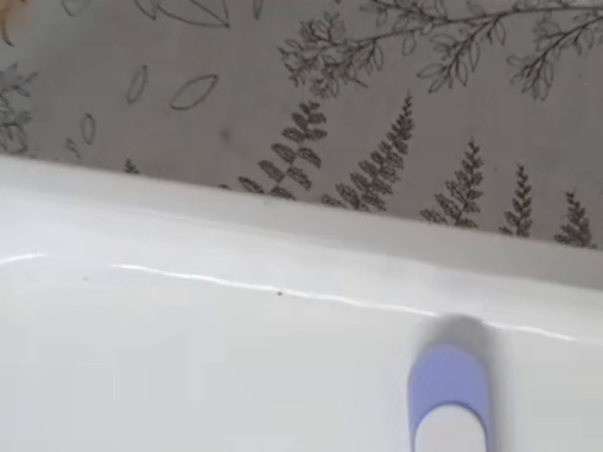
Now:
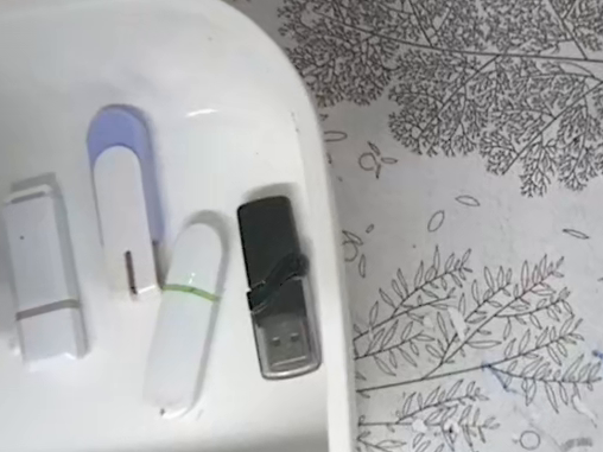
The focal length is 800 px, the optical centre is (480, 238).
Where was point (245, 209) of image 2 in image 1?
out of view
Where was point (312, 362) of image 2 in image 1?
out of view
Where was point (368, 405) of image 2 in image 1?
out of view
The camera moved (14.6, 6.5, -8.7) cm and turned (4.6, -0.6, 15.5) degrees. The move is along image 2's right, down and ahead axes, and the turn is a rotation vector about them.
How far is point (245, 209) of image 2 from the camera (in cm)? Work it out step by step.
Match in image 1: out of view, so can't triangulate
Depth by eye ~ 26.0 cm
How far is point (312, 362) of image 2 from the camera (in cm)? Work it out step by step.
Match in image 1: out of view, so can't triangulate
Depth by eye ~ 25.6 cm
